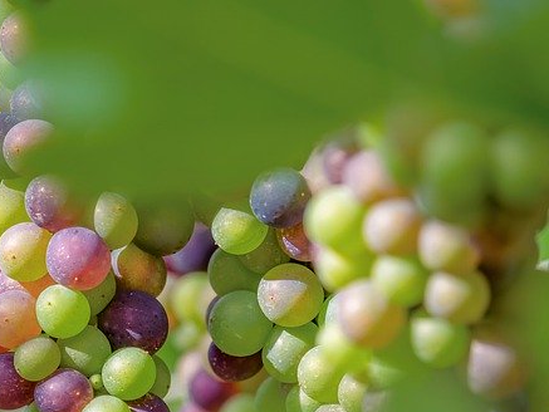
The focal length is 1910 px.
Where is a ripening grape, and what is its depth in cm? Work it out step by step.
Pixel: (290, 295)
Endpoints: (258, 290), (322, 300)
Span in the image = sqrt((322 - 258)^2 + (300 - 290)^2) = 65 px
True span ≈ 1.4 cm
Depth = focal length * true span / span in the image = 1910 * 1.4 / 65 = 41.1 cm
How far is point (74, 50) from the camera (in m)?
0.316
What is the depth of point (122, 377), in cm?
41.0
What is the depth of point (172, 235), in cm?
41.4
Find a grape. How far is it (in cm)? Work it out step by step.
Pixel: (135, 322)
Endpoints: (101, 312), (168, 330)
Span in the image = sqrt((168 - 101)^2 + (330 - 312)^2) = 69 px
True span ≈ 1.5 cm
Depth = focal length * true span / span in the image = 1910 * 1.5 / 69 = 41.5 cm
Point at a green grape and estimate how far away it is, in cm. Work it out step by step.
Pixel: (457, 297)
Endpoints: (425, 295), (489, 299)
Span in the image = sqrt((489 - 425)^2 + (299 - 295)^2) = 64 px
True span ≈ 1.2 cm
Depth = focal length * true span / span in the image = 1910 * 1.2 / 64 = 35.8 cm
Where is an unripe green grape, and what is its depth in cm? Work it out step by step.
Pixel: (239, 324)
Endpoints: (229, 293), (249, 354)
Span in the image = sqrt((249 - 229)^2 + (354 - 293)^2) = 64 px
True span ≈ 1.4 cm
Depth = focal length * true span / span in the image = 1910 * 1.4 / 64 = 41.8 cm
